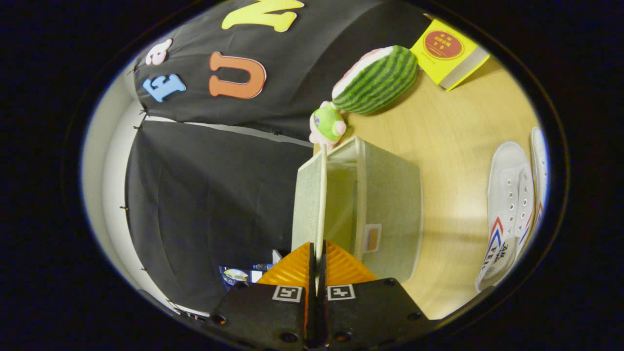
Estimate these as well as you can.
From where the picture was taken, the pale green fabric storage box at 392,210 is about 7 inches away.
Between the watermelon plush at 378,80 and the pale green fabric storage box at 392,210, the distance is 11 inches.
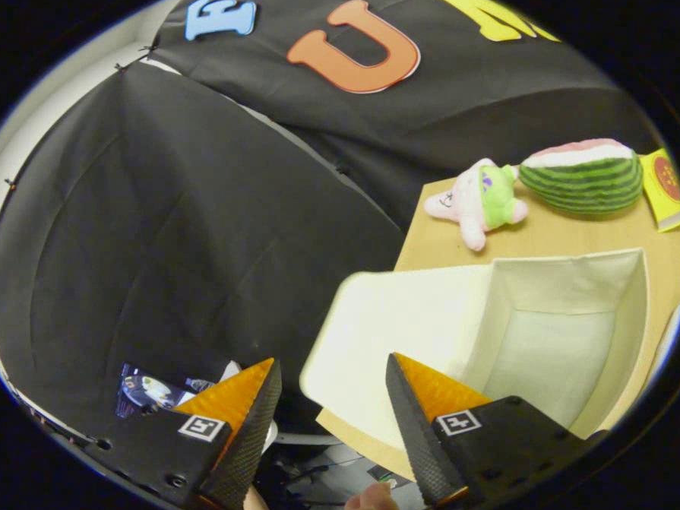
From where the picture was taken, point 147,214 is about 24 inches away.
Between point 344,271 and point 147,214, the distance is 31 inches.
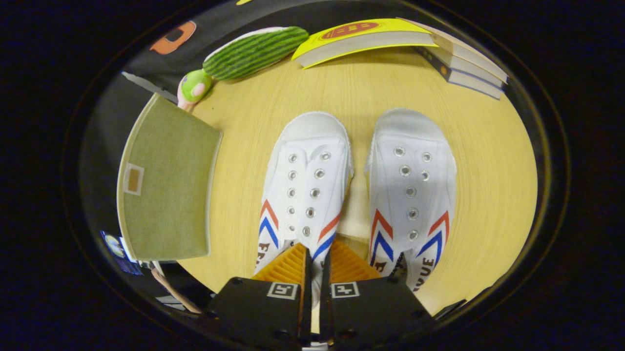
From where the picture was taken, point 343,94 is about 8 inches away.
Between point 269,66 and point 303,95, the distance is 8 inches.
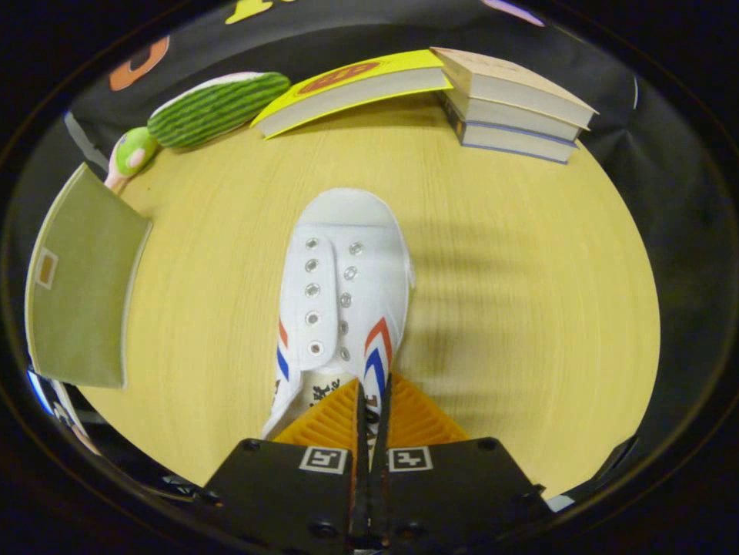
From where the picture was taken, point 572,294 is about 7 inches away.
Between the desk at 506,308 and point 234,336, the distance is 9 inches.
